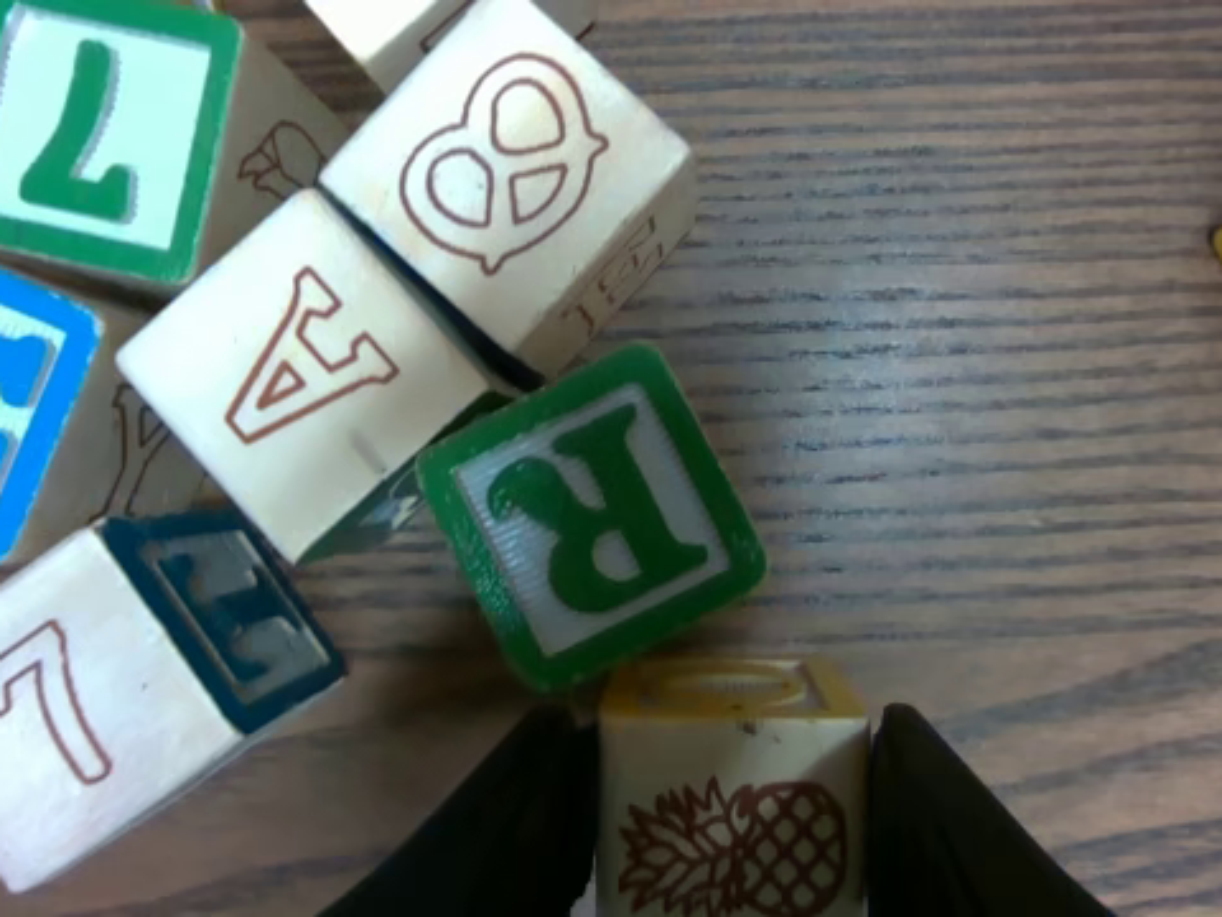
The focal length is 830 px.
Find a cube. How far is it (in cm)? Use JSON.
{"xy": [126, 663], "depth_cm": 8.9}
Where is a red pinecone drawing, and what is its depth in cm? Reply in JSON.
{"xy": [742, 852], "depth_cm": 8.0}
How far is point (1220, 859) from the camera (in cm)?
12.1
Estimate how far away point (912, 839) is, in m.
0.066
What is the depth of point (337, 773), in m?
0.119
